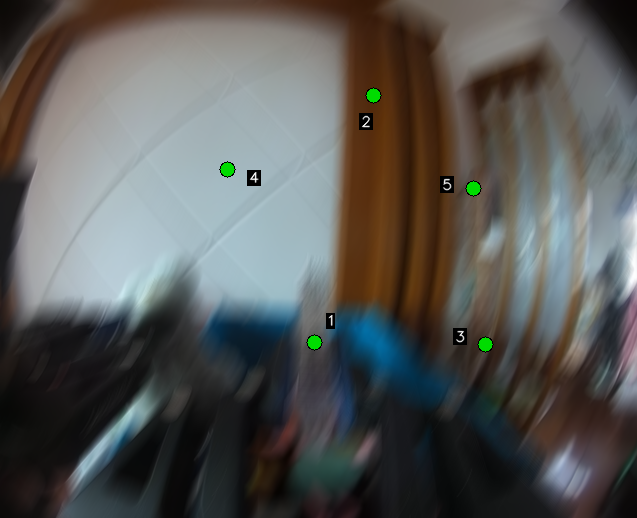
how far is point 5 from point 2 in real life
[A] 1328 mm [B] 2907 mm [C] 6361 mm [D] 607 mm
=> [D] 607 mm
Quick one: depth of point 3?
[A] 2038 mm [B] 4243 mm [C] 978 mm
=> [C] 978 mm
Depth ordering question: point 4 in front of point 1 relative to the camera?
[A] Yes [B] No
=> [B] No
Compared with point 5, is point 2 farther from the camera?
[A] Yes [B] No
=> [B] No
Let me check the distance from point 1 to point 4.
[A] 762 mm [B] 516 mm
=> [A] 762 mm
